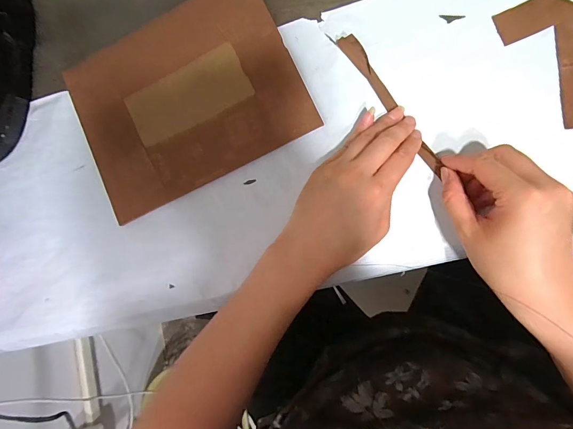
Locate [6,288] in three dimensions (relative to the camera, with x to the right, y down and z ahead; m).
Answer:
(-0.305, 0.079, 0.394)

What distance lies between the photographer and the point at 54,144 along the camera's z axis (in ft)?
1.227

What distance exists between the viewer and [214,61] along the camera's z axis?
34.8 cm

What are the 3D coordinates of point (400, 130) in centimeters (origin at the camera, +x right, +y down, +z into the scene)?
(10.0, -7.4, 29.3)

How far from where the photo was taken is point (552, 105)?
11.47 inches

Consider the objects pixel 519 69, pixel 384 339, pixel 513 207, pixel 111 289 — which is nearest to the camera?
pixel 513 207

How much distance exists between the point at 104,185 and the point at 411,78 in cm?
32.8

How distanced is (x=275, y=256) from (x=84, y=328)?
0.232 metres

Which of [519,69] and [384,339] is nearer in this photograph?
[519,69]

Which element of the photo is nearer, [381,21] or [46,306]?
[381,21]

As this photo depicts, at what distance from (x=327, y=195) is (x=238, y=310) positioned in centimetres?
12.2

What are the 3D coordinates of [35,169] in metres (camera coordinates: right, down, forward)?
(-0.270, -0.051, 0.375)

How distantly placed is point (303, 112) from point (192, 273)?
196 millimetres

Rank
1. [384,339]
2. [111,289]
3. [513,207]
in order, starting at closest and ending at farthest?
1. [513,207]
2. [111,289]
3. [384,339]

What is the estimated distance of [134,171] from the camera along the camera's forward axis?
1.179ft

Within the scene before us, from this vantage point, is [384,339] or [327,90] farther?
[384,339]

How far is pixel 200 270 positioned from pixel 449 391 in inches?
10.10

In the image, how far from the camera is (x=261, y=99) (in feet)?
1.107

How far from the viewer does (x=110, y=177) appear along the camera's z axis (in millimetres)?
366

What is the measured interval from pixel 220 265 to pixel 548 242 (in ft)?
0.899

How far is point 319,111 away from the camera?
0.329 metres

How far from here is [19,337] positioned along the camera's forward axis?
391 mm

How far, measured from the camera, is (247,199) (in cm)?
34.7
